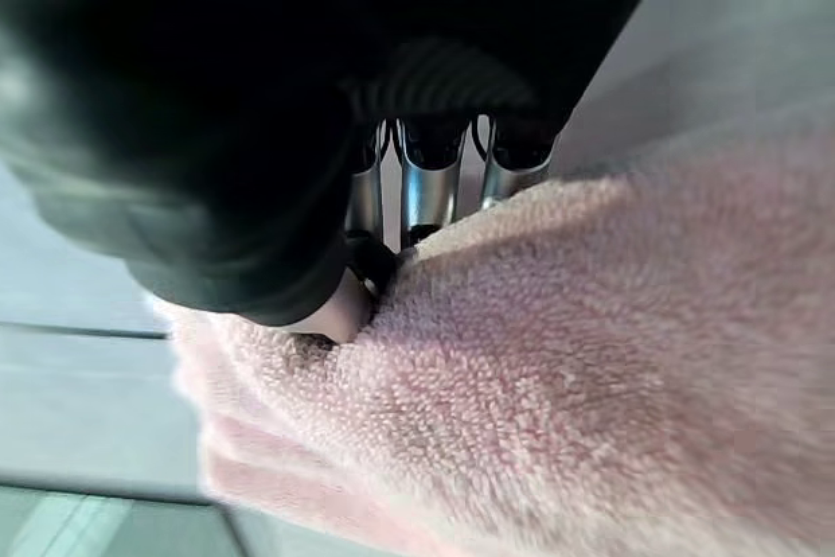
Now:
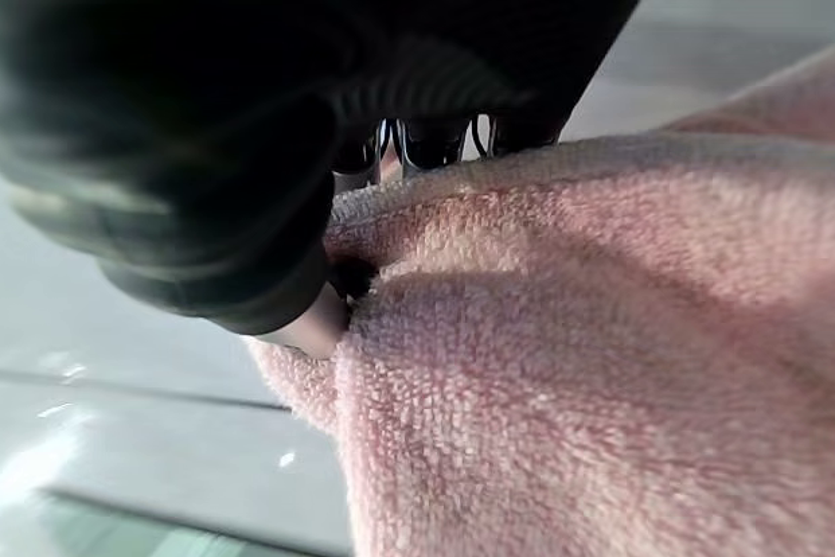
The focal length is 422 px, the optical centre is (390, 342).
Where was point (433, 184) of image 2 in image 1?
moved
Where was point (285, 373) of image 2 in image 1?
moved
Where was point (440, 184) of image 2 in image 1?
moved
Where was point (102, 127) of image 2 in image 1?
on the gripper
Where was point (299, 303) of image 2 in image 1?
on the gripper
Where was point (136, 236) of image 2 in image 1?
on the gripper
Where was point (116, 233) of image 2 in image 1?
on the gripper
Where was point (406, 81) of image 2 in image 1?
on the gripper
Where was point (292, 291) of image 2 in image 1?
on the gripper
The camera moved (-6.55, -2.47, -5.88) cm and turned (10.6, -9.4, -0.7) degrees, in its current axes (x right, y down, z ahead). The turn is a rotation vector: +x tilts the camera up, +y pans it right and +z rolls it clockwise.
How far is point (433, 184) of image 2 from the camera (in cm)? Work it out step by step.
Match in image 1: it moved, so can't triangulate
Depth ≈ 8.8 cm
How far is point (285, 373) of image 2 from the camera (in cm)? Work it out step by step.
Match in image 1: it moved, so can't triangulate
Depth ≈ 9.2 cm
